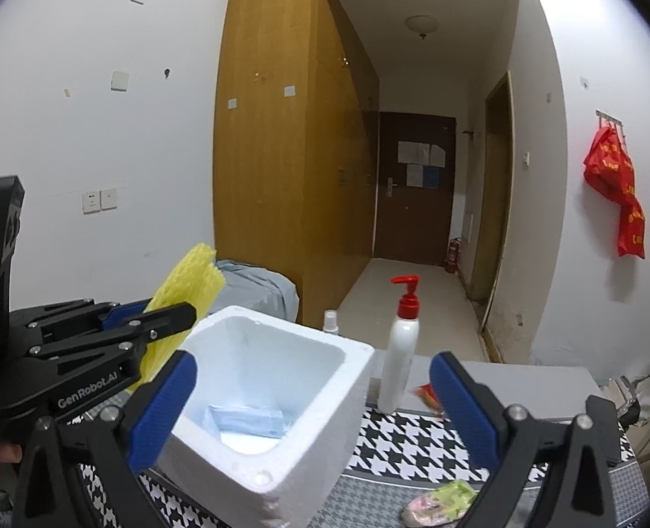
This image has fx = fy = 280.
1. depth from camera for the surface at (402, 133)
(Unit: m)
approx. 3.39 metres
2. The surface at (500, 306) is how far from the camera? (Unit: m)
approx. 1.69 metres
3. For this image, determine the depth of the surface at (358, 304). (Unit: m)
approx. 2.49 metres
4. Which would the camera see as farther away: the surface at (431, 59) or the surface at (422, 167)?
the surface at (422, 167)
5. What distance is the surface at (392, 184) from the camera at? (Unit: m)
approx. 3.62 metres
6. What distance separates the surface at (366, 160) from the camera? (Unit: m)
approx. 2.88 metres
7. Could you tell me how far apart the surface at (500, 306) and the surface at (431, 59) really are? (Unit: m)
approx. 2.71 metres
